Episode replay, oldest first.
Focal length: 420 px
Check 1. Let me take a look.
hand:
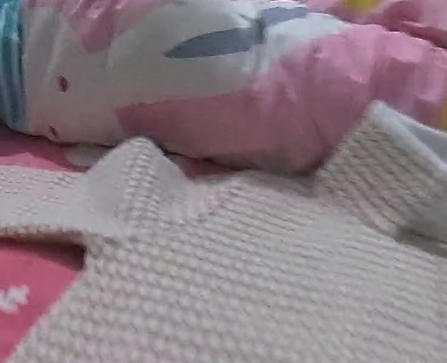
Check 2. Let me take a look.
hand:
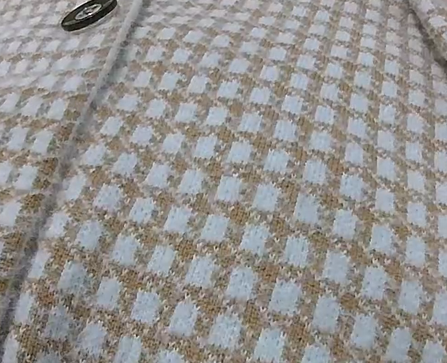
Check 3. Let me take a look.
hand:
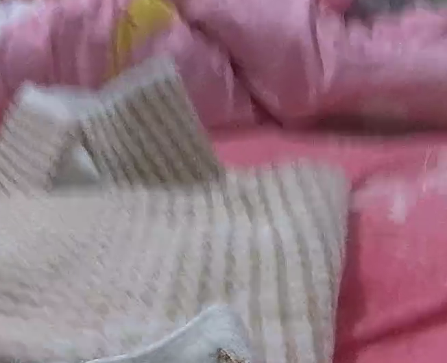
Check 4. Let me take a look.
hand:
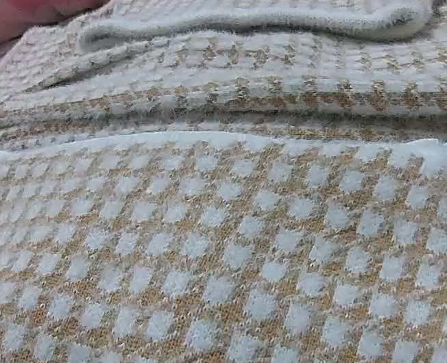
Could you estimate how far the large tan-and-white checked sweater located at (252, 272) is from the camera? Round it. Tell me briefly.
Somewhere near 5 inches.
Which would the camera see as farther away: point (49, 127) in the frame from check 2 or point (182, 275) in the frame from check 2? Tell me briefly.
I think point (49, 127) in the frame from check 2.
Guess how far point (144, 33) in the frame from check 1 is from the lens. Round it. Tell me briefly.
The camera is 18 inches from point (144, 33) in the frame from check 1.
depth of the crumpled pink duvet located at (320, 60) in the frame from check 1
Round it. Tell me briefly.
Maybe 17 inches.
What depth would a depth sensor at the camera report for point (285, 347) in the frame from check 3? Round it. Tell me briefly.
The camera is 7 inches from point (285, 347) in the frame from check 3.
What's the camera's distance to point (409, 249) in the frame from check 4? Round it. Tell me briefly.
The camera is 5 inches from point (409, 249) in the frame from check 4.
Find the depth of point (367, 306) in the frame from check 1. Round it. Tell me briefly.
About 10 inches from the camera.
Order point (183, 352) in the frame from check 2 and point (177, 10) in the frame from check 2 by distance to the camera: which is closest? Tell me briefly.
Point (183, 352) in the frame from check 2 is closest.
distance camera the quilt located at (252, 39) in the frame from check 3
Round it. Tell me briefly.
Looks like 17 inches.
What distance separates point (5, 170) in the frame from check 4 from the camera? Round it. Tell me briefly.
7 inches or so.
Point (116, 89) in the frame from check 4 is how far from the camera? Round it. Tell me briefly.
About 8 inches from the camera.
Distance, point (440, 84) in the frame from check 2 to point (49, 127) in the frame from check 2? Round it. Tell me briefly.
6 inches
